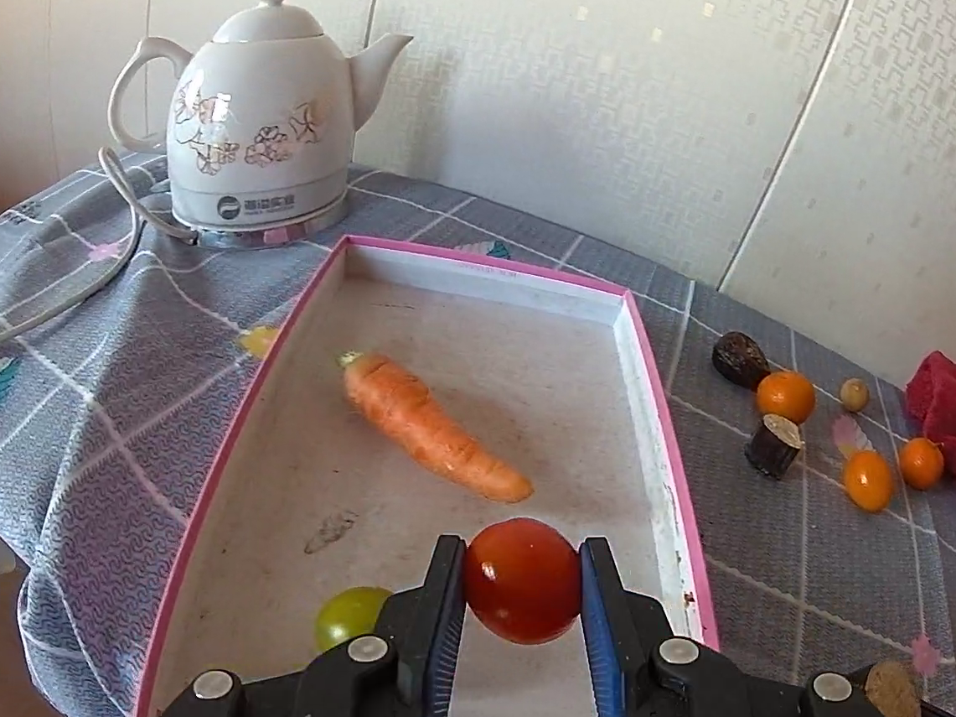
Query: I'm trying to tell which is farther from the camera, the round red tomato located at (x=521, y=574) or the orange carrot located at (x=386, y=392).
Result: The more distant is the orange carrot.
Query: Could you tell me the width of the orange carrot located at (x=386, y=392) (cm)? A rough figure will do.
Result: I'd put it at 2 centimeters.
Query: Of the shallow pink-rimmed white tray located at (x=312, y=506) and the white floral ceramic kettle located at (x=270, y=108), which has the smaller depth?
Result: That's the shallow pink-rimmed white tray.
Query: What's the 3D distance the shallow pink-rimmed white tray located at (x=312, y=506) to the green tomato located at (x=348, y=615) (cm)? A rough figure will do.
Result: It's about 7 centimeters.
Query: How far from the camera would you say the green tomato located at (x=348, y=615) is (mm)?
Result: Maybe 141 millimeters.
